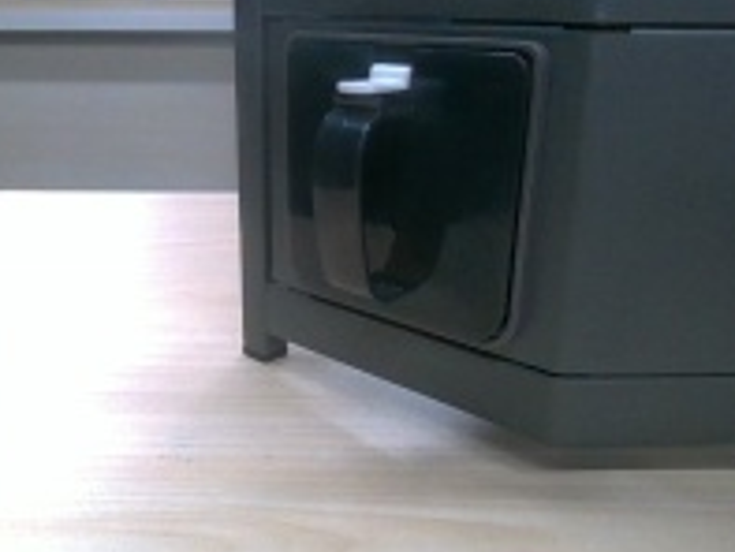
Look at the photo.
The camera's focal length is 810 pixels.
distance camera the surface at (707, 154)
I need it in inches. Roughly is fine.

6

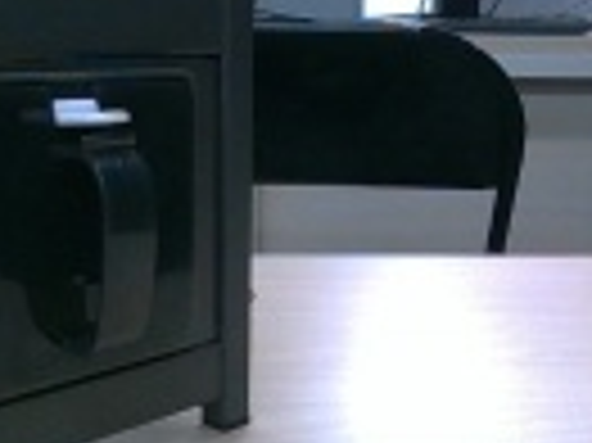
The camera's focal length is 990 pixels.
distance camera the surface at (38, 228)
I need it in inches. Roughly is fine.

7

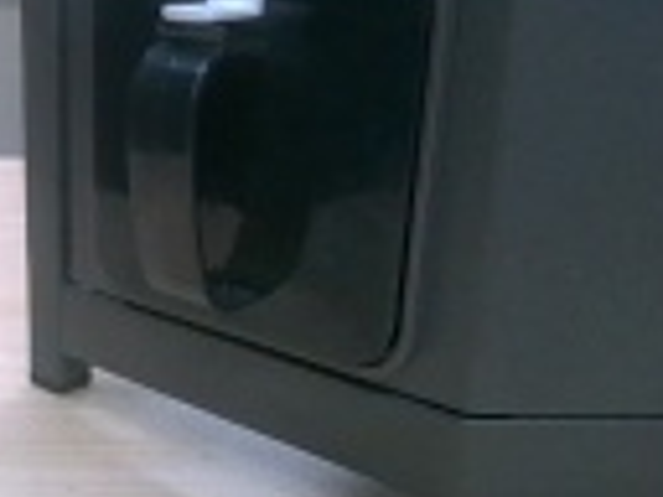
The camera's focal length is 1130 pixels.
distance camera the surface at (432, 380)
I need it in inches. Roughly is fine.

6

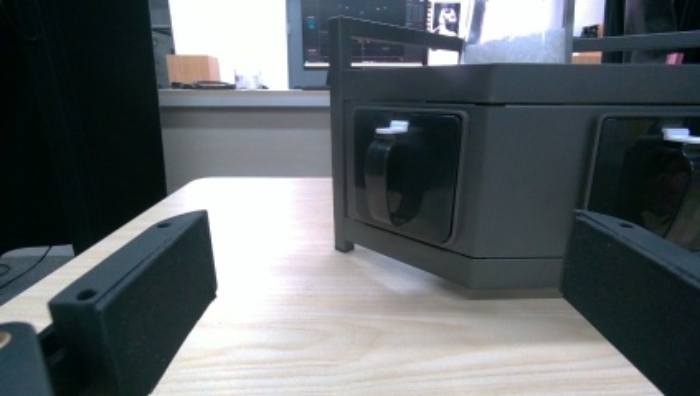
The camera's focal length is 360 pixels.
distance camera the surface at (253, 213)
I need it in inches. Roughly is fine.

11

